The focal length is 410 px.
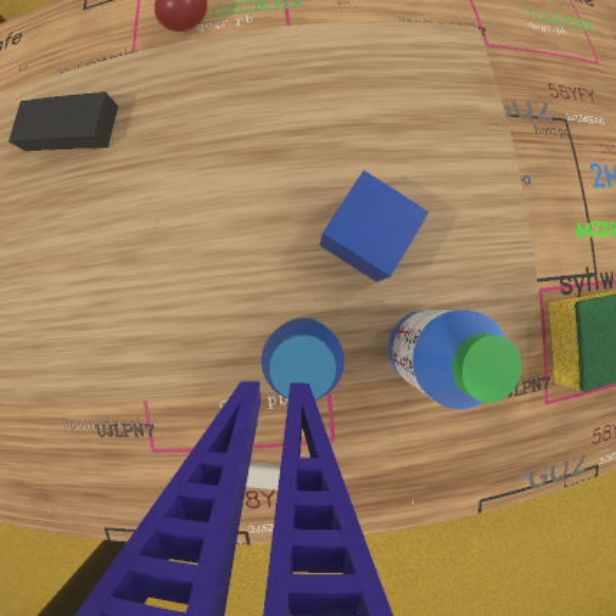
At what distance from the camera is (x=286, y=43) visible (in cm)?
27.1

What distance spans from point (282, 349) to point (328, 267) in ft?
0.334

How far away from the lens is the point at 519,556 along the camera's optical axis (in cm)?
108.2

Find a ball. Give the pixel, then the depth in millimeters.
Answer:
[181,6], 234 millimeters

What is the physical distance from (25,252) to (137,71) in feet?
0.557

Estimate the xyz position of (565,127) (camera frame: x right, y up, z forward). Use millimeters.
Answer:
(217, 151, 274)

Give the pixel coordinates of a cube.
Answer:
(372, 227)

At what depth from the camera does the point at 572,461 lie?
0.896 feet

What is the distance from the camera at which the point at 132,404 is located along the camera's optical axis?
0.269m

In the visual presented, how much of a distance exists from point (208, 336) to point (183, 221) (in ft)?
0.267

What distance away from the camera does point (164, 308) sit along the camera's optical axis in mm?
269

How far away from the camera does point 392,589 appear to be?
3.533ft

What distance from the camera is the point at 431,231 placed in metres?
0.271

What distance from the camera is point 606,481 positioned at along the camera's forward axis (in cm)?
108.6

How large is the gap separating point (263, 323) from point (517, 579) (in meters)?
1.458

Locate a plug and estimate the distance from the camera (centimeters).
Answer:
[263, 476], 25.8 centimeters

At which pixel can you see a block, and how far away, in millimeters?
[65, 122], 244 millimeters

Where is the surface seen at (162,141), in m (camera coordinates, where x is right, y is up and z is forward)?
(-0.106, 0.122, 0.269)

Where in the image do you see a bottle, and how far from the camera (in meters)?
(454, 356), 0.177 meters

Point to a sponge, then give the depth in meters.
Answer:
(608, 336), 0.233 meters
